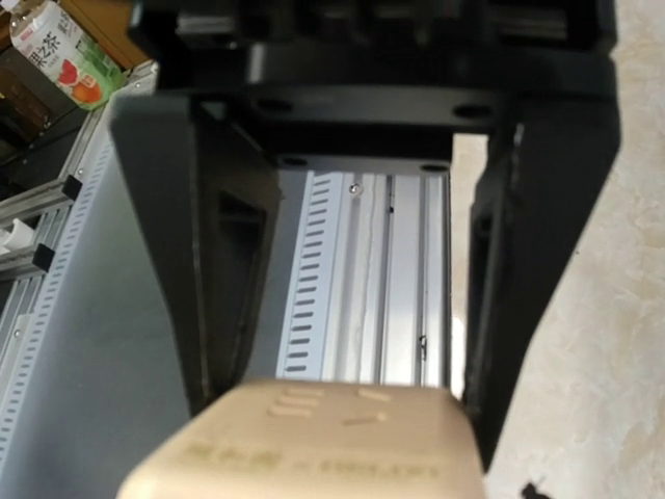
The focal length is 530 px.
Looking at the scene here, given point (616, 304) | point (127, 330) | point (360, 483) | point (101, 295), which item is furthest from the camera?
point (101, 295)

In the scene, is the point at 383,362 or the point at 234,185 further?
the point at 383,362

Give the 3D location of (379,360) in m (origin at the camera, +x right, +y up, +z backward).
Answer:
(0.036, -0.077, -0.363)

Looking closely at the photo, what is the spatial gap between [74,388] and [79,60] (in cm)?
52.2

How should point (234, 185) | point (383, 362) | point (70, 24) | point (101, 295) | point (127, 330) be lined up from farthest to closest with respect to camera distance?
point (70, 24)
point (101, 295)
point (127, 330)
point (383, 362)
point (234, 185)

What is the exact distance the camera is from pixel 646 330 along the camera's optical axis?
0.287 meters

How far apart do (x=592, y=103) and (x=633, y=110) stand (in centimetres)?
34.5

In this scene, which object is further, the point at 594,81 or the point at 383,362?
the point at 383,362

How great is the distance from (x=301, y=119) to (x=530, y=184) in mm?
50

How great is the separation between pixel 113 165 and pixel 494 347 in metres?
0.678

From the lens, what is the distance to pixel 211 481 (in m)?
0.071

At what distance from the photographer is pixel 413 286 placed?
1.247ft

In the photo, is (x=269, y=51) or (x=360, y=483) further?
(x=269, y=51)

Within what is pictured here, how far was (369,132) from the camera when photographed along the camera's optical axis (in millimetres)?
138

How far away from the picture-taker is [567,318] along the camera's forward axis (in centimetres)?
31.5

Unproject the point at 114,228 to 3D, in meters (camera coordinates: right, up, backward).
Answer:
(-0.253, 0.026, -0.605)

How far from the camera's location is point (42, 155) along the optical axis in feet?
9.982

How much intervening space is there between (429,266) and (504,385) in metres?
0.284

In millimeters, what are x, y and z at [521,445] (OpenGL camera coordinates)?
(114, -115, -291)

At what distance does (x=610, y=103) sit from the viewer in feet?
0.281

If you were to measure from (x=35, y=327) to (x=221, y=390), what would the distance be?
576mm

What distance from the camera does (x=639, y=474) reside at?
9.89 inches

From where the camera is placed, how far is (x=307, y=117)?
111mm
